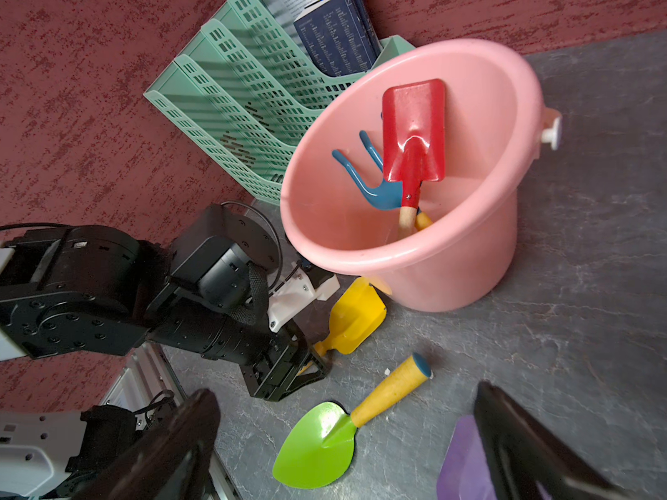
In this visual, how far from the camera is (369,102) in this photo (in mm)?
302

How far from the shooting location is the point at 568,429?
0.224 meters

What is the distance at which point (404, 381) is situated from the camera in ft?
0.912

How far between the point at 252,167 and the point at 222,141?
0.269 feet

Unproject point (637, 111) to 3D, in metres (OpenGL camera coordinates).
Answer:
(0.341, 0.144, -0.299)

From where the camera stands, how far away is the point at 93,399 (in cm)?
63.4

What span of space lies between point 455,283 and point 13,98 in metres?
0.695

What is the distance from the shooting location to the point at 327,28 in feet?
1.638

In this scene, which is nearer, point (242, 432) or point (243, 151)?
point (242, 432)

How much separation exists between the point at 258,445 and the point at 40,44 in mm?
669

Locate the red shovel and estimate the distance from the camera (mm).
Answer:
[413, 125], 283 mm

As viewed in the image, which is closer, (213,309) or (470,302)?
(213,309)

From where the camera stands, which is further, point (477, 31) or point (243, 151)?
point (243, 151)

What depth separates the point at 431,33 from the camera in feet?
1.647

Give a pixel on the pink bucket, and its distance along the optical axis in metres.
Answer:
(467, 268), 0.224 metres

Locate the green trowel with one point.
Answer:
(320, 446)

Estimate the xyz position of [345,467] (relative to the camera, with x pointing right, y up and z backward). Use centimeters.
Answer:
(1.3, -21.4, -29.9)

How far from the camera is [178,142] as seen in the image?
2.037 ft

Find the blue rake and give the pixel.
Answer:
(385, 198)

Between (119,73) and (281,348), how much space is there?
1.913 ft

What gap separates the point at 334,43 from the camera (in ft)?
1.687
